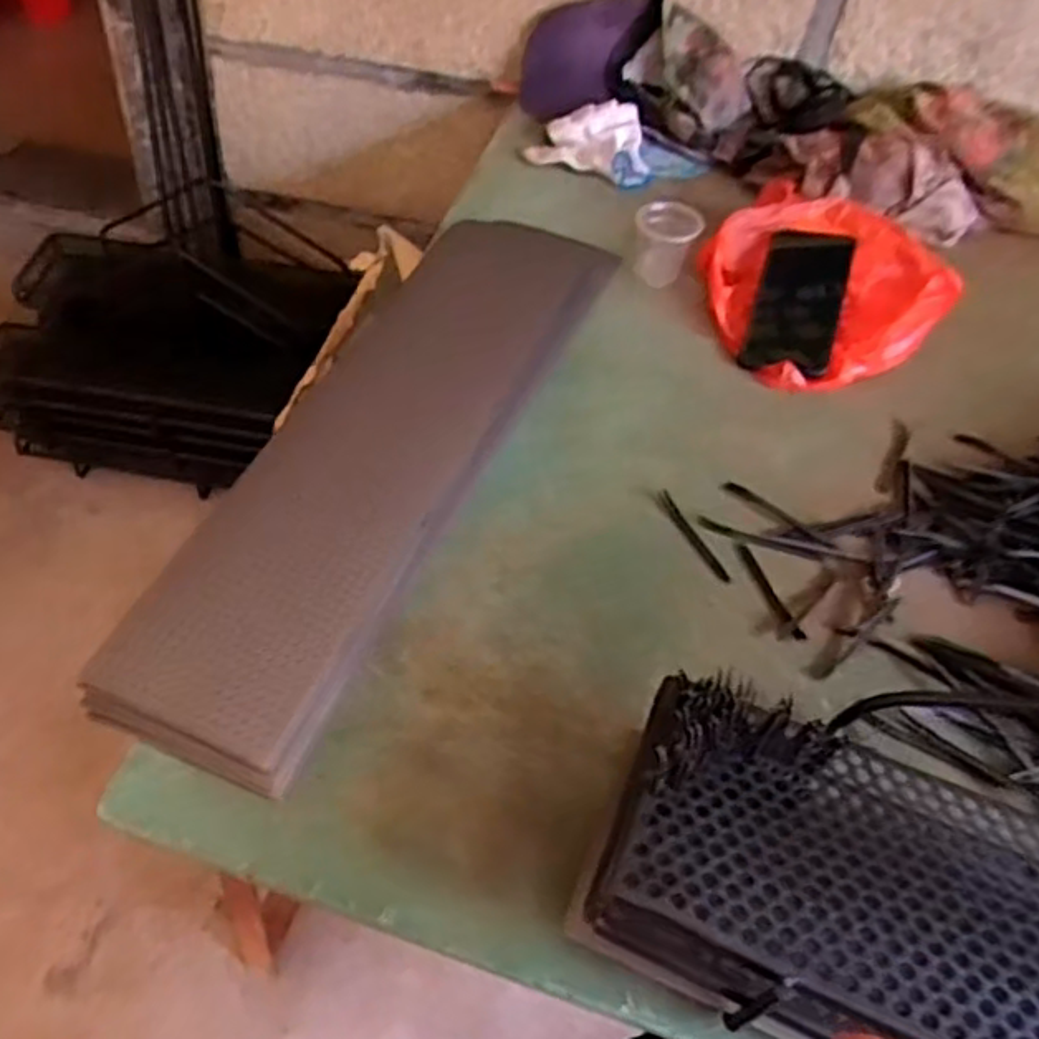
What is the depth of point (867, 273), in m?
0.825
